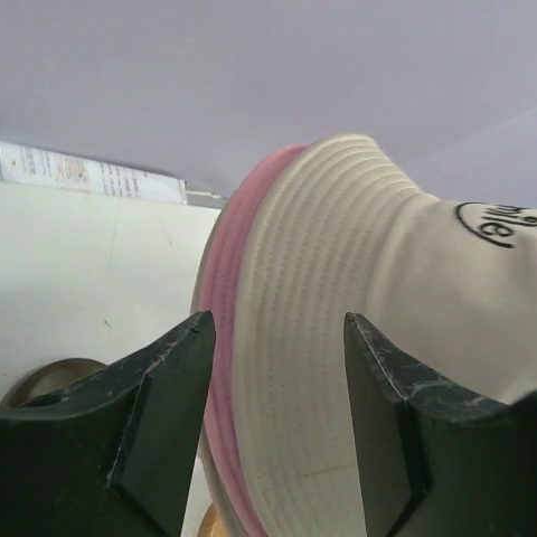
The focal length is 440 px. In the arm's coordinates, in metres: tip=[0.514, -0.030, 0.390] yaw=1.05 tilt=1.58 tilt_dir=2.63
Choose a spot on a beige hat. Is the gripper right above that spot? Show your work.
Beige hat: at (517, 301)
Where the gripper would land: left of the picture
Gap right in the picture ≈ 0.062 m
Gap up in the picture ≈ 0.018 m
Picture right, in the arm's axes = (cos(yaw), sin(yaw)) = (cos(1.05), sin(1.05)) = (0.498, 0.867)
Picture up, in the arm's axes = (-sin(yaw), cos(yaw)) = (-0.867, 0.498)
Move = gap right × picture right + gap up × picture up = 0.062 × (0.498, 0.867) + 0.018 × (-0.867, 0.498) = (0.015, 0.063) m
Goal = tip + move = (0.514, -0.030) + (0.015, 0.063) = (0.529, 0.033) m
Length of the move = √(0.015² + 0.063²) = 0.065 m
Lined up (within 0.02 m)? 0.065 ≥ 0.02, so no
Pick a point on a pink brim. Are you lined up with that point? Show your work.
Pink brim: at (218, 290)
Where the gripper would land: left of the picture
Gap right in the picture ≈ 0.015 m
Gap up in the picture ≈ 0.043 m
Picture right, in the arm's axes = (cos(yaw), sin(yaw)) = (cos(1.05), sin(1.05)) = (0.498, 0.867)
Picture up, in the arm's axes = (-sin(yaw), cos(yaw)) = (-0.867, 0.498)
Move = gap right × picture right + gap up × picture up = 0.015 × (0.498, 0.867) + 0.043 × (-0.867, 0.498) = (-0.030, 0.034) m
Goal = tip + move = (0.514, -0.030) + (-0.030, 0.034) = (0.484, 0.004) m
Length of the move = √((-0.030)² + 0.034²) = 0.045 m
Lined up (within 0.02 m)? 0.045 ≥ 0.02, so no
